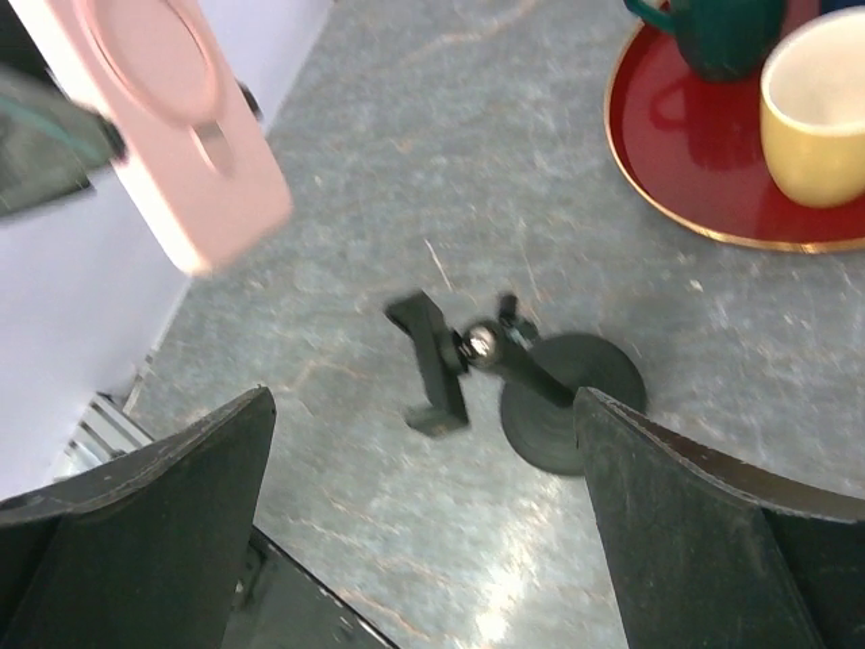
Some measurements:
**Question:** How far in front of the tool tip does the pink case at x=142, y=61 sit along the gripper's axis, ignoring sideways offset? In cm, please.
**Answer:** 10.0 centimetres

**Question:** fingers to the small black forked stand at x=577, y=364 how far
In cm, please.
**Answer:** 27.9 centimetres

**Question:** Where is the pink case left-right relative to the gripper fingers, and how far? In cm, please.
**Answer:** left: 9.3 centimetres

